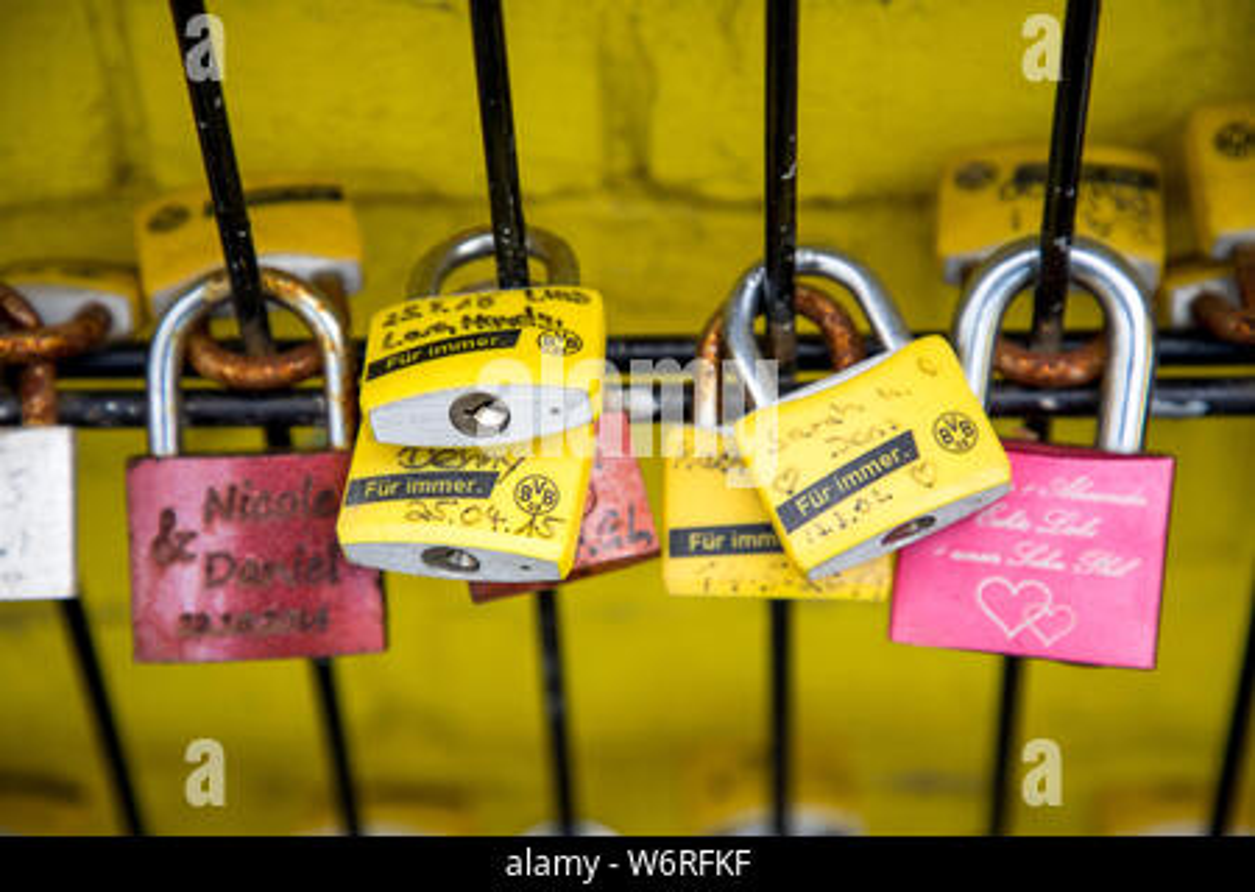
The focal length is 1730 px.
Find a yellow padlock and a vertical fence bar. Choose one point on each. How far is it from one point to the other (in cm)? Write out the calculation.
Yellow padlock: pixel (863, 436), depth ≈ 25.5 cm
Vertical fence bar: pixel (101, 714), depth ≈ 32.6 cm
Difference in the image plane ≈ 14.3 cm
Depth difference = 32.6 - 25.5 = 7.1 cm
Straight-line distance = sqrt(difference in the image plane^2 + depth difference^2) = sqrt(14.3^2 + 7.1^2) = 16.0 cm
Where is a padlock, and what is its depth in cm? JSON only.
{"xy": [1058, 503], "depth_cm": 26.7}
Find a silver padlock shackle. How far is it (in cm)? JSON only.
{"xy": [1119, 330], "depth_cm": 26.8}
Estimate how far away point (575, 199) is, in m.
0.345
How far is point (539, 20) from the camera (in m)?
0.324
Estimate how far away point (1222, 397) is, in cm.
27.4
